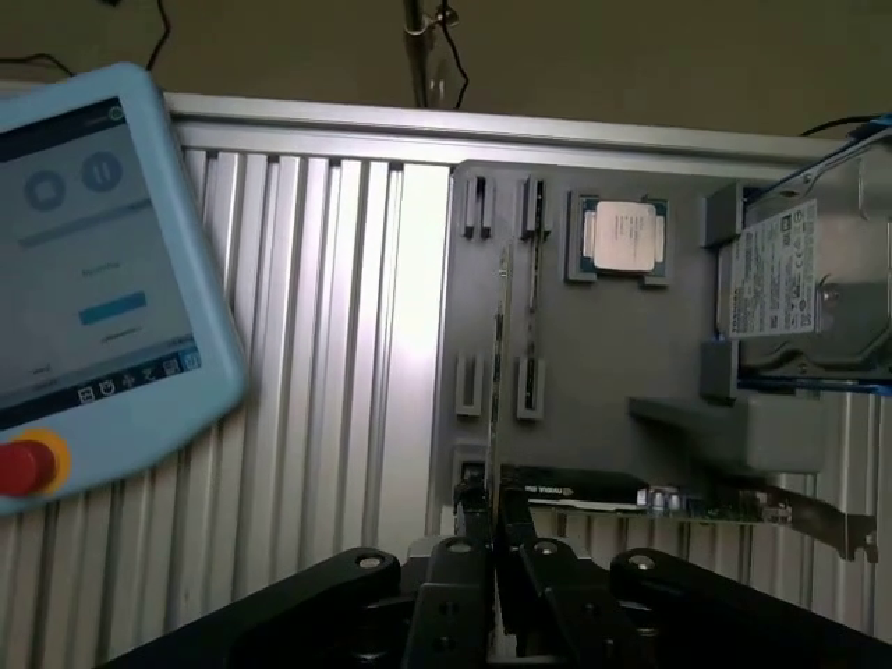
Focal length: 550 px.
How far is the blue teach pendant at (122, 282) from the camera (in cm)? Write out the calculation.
Actual span ≈ 23.3 cm
Edges: (122, 63), (122, 477)
Span in the image = 477 - 63 = 414 px
Distance from the camera = focal length × actual span / span in the image = 550 × 23.3 / 414 = 31.0 cm
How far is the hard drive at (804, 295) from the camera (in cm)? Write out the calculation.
Actual span ≈ 10.3 cm
Edges: (804, 170), (804, 385)
Span in the image = 385 - 170 = 215 px
Distance from the camera = focal length × actual span / span in the image = 550 × 10.3 / 215 = 26.3 cm
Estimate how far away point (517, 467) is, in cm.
31.1
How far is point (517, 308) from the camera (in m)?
0.34
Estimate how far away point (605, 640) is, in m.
0.08
